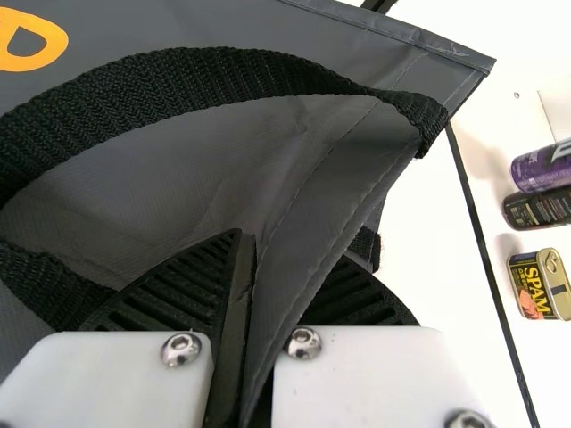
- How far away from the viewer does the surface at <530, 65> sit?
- 60.5 centimeters from the camera.
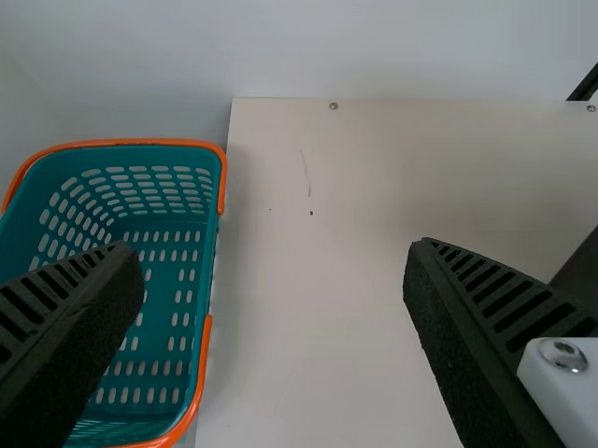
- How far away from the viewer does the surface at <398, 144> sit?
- 56.5 centimeters from the camera.
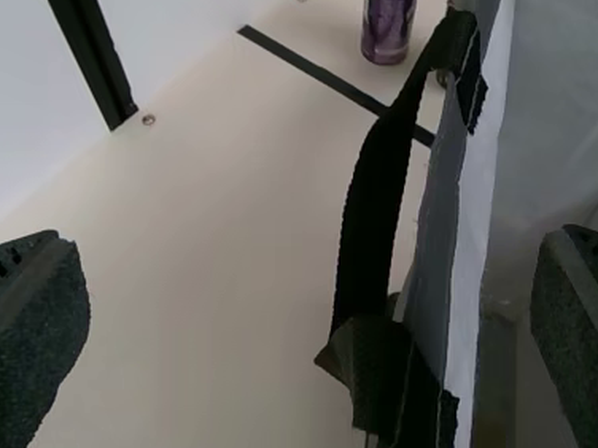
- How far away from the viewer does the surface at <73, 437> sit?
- 52.6 centimeters from the camera.
